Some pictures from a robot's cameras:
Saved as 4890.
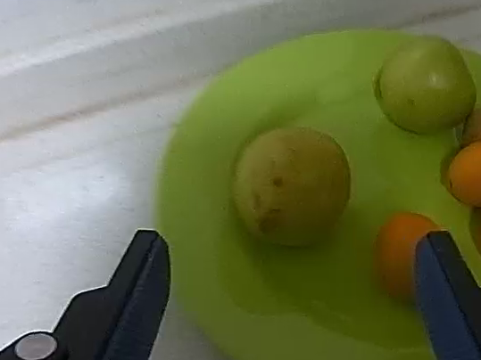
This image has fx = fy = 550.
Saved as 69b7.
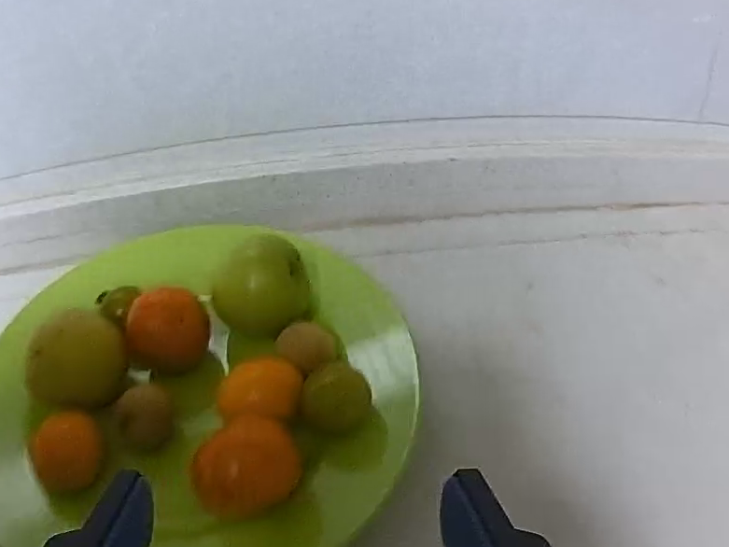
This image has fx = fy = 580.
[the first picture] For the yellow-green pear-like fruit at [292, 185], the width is 1.9 in.
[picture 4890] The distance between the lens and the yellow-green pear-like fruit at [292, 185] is 8.3 in.
